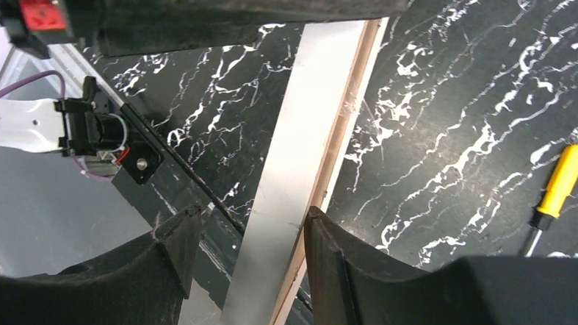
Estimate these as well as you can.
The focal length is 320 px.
Q1. How far forward must the end effector still travel before its fingertips draw level with the screwdriver? Answer in meters.
A1. 0.129 meters.

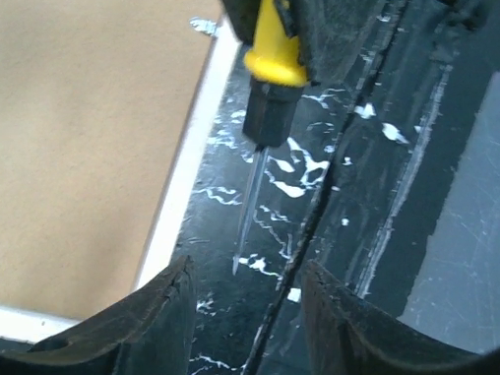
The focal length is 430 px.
Q2. How far forward must the end effector still travel before its fingertips draw level with the plain brown backing board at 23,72? Answer in meters.
A2. 0.140 meters.

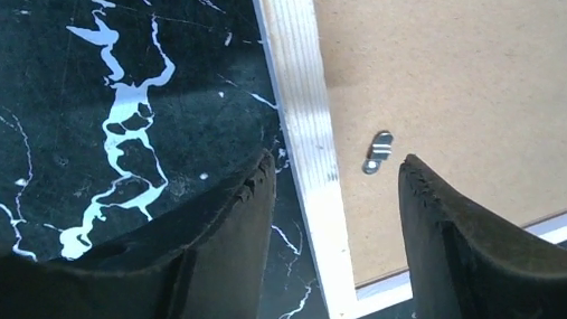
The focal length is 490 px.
Q3. How far forward must the end effector still travel before its fingertips draw level with the small metal clip at 379,151? Answer in meters.
A3. 0.026 meters.

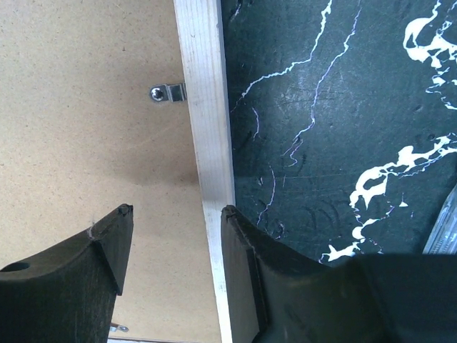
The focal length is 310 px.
Q4. How far forward must the end effector still travel before its fingertips draw level with the metal clip at 164,92? Answer in meters.
A4. 0.033 meters.

